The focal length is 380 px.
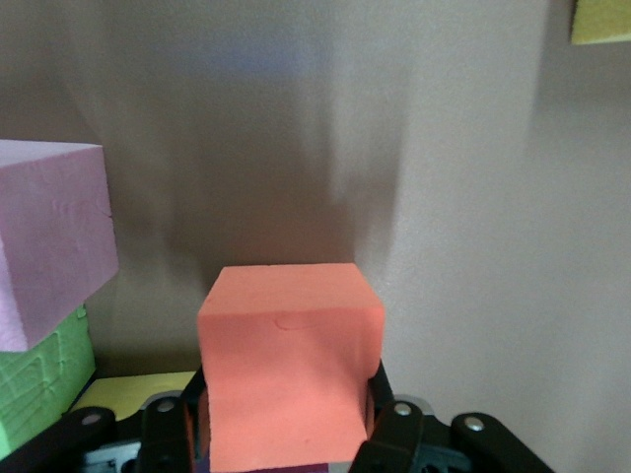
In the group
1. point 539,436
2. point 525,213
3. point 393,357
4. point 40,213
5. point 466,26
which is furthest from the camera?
point 539,436

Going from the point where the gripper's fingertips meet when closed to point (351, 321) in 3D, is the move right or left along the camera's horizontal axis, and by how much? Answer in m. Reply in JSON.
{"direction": "right", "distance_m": 0.021}

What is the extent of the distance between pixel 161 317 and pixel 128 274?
27 mm

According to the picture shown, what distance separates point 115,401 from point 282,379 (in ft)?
0.356

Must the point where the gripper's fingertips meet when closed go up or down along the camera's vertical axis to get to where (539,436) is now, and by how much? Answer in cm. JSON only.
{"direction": "down", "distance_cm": 5.4}

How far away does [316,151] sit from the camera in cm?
16.3

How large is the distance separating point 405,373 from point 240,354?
0.381 ft

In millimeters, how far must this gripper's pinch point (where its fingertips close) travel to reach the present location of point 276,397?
38

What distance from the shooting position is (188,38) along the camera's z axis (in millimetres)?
147

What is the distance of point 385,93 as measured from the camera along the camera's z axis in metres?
0.156

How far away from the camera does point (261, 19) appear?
14.5cm

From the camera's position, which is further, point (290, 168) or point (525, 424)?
point (525, 424)

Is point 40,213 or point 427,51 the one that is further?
point 427,51

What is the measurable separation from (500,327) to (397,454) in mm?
134

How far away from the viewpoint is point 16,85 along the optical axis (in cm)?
15.1

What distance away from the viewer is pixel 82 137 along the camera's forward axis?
15.9cm

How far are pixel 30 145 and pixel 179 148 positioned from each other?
2.21 inches

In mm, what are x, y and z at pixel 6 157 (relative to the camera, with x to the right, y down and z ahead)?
(-99, -26, 120)

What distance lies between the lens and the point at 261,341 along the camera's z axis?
123 mm

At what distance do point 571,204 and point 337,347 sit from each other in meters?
0.131

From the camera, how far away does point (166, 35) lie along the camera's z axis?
146 millimetres

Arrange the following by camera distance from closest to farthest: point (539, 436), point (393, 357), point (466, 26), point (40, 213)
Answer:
1. point (40, 213)
2. point (466, 26)
3. point (393, 357)
4. point (539, 436)

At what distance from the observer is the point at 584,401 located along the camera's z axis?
0.217 m

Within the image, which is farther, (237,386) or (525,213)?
(525,213)

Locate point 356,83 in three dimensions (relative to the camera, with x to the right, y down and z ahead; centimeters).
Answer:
(1.5, -6.4, 15.4)

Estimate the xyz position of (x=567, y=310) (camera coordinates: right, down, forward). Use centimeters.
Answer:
(12.8, 3.6, 19.5)

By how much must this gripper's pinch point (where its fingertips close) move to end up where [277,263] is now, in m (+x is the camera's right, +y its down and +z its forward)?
(-0.009, -0.051, 0.017)
